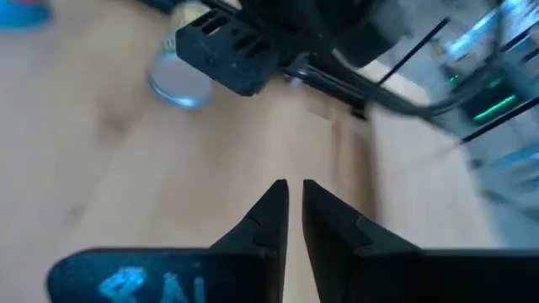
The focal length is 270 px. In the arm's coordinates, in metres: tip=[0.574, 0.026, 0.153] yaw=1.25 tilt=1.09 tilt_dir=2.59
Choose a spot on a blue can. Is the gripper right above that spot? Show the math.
Blue can: pixel (15, 13)
Where the gripper would land: (203, 283)
Offset right in the picture ≈ -0.222 m
Offset up in the picture ≈ 0.208 m
Picture right, in the arm's axes = (cos(yaw), sin(yaw)) = (cos(1.25), sin(1.25)) = (0.315, 0.949)
Picture up, in the arm's axes = (-sin(yaw), cos(yaw)) = (-0.949, 0.315)
Move = offset right × picture right + offset up × picture up = -0.222 × (0.315, 0.949) + 0.208 × (-0.949, 0.315) = (-0.267, -0.145) m
Goal = tip + move = (0.574, 0.026) + (-0.267, -0.145) = (0.307, -0.119) m
Distance to move = √((-0.267)² + (-0.145)²) = 0.304 m
Lined up (within 0.02 m)? 0.304 ≥ 0.02, so no
